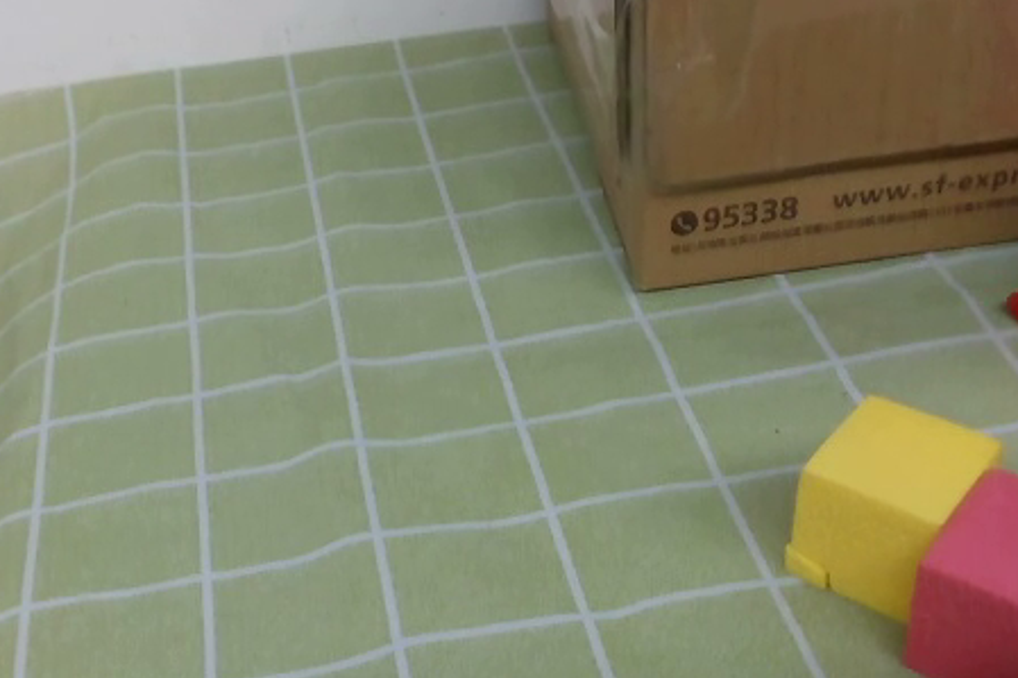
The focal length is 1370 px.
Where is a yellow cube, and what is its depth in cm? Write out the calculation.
Location: (889, 475)
Edge pixels: (828, 588), (931, 415)
Apparent span = √((931 − 828)² + (588 − 415)²) = 201 px
Real span ≈ 5.0 cm
Distance from the camera = focal length × real span / apparent span = 1370 × 5.0 / 201 = 34.1 cm
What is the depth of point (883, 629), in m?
0.34
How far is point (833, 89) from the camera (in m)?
0.40
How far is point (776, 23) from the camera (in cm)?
38.8
